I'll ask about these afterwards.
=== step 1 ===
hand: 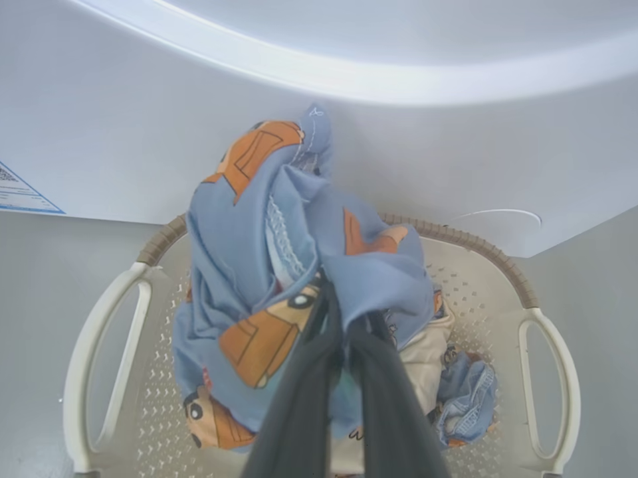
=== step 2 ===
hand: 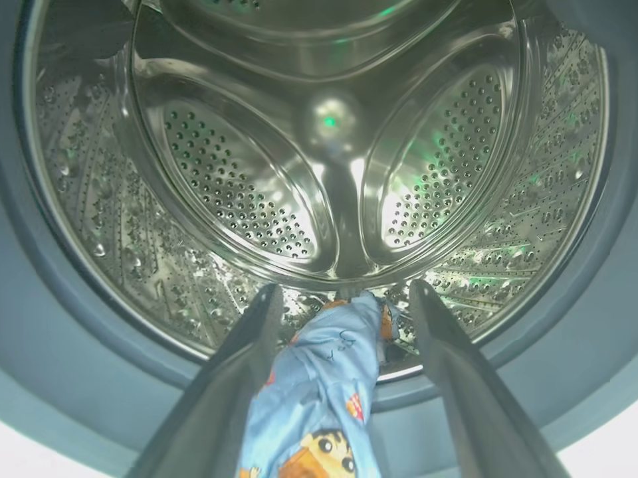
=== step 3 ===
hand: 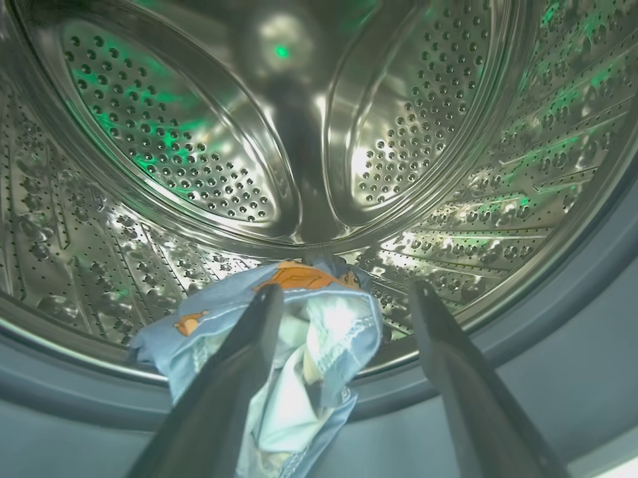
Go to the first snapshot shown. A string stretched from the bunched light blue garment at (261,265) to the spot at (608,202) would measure 12.6 inches.
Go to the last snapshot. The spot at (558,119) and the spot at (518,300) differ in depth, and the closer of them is the spot at (518,300).
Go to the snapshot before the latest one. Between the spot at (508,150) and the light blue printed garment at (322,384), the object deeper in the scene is the spot at (508,150).
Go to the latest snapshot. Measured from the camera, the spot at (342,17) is 12.8 inches away.
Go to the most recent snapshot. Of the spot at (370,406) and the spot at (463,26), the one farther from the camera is the spot at (463,26).
